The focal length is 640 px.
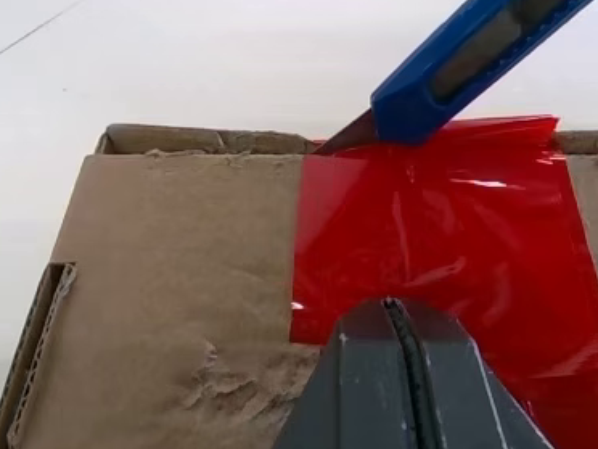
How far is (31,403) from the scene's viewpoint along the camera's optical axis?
0.308 ft

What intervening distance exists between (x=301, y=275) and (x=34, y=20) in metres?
0.207

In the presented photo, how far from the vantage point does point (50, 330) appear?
0.102 meters

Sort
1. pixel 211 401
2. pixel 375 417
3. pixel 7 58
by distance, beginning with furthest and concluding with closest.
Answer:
pixel 7 58, pixel 211 401, pixel 375 417

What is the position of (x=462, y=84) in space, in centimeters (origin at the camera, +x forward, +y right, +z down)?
(11.5, 3.0, -2.5)

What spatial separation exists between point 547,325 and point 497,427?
4.1 cm

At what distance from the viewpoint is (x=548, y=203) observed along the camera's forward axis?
0.374 feet

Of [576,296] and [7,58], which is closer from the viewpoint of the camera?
[576,296]

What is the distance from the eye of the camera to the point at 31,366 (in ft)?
0.323

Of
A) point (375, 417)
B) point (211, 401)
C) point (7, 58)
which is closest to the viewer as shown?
point (375, 417)

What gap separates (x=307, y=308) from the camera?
4.00 inches

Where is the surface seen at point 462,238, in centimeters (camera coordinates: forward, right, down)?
(10.9, 2.9, 0.3)

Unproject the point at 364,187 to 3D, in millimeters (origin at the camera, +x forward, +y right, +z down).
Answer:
(117, 12, -7)

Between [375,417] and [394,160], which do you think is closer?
[375,417]

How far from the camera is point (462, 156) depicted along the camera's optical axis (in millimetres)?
120

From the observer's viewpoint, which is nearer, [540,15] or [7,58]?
[540,15]

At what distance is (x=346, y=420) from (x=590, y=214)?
0.237ft

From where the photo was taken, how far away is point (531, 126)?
12.5cm

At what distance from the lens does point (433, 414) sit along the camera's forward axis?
0.064m

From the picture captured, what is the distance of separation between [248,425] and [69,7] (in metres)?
0.230

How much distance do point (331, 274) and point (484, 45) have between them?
4.7 cm

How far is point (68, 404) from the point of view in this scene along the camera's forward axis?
9.4 cm

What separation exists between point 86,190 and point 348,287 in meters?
0.055
